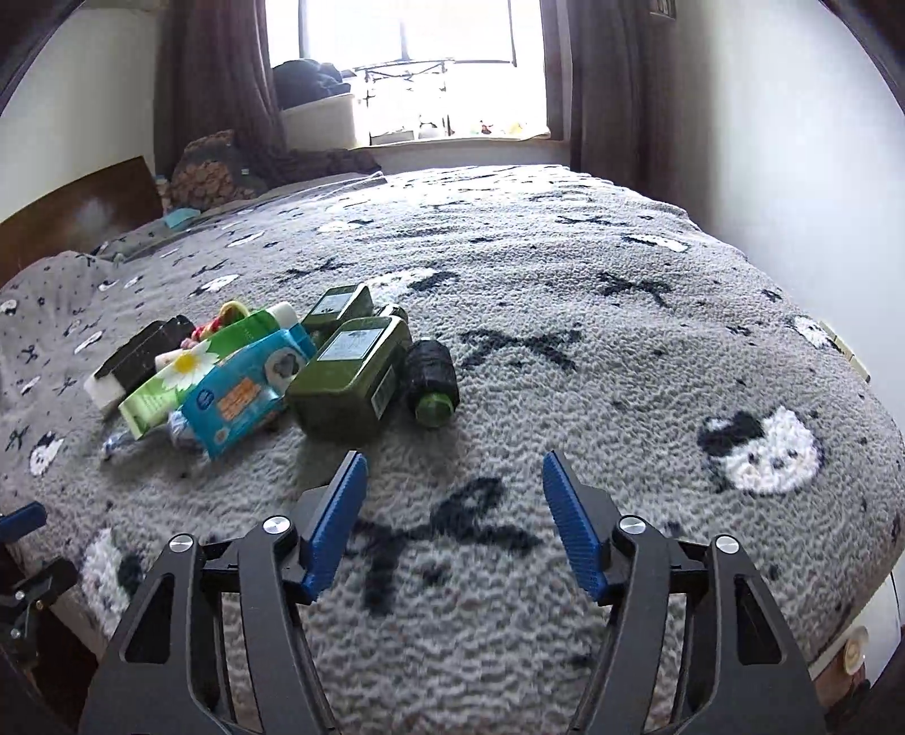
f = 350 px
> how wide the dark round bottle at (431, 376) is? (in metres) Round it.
Looks like 0.03m.
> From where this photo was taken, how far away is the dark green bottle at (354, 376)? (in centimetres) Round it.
I'd estimate 16cm.
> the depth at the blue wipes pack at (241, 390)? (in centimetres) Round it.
Somewhere near 18cm.
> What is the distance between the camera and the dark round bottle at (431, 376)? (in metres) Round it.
Roughly 0.17m.
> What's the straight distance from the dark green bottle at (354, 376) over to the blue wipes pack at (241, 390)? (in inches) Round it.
That's roughly 3in.
